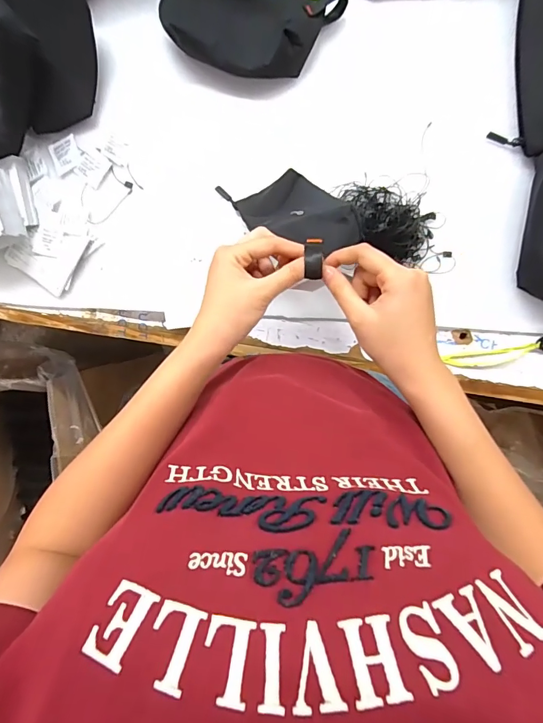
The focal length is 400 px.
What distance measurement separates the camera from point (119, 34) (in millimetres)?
494

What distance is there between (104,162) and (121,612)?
538mm

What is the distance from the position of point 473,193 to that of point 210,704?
0.542m

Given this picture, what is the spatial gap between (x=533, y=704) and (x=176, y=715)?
0.428 ft

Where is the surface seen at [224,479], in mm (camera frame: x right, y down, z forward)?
(-28, 69, 237)

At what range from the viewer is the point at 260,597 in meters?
0.172

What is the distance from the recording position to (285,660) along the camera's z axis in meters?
0.158

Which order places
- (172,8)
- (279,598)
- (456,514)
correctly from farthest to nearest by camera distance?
(172,8), (456,514), (279,598)

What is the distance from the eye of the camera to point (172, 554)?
0.594ft

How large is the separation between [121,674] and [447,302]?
0.491 meters

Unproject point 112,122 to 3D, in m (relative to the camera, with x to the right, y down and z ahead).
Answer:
(-0.209, -0.315, 0.517)

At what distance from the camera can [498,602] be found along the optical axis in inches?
6.91

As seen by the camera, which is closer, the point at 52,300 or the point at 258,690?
the point at 258,690

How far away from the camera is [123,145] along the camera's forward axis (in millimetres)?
517

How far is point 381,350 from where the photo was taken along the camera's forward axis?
0.319 meters

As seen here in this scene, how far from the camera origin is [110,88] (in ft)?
1.674

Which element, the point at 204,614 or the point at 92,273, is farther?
the point at 92,273

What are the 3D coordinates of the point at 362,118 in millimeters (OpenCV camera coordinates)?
(112, -302, 490)

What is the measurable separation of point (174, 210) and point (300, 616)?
0.487 metres

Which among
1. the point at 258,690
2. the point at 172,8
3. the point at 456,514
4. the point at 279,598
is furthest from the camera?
the point at 172,8

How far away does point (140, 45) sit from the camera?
0.496 m

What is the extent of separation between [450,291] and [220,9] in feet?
1.441

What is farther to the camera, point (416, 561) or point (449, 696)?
point (416, 561)
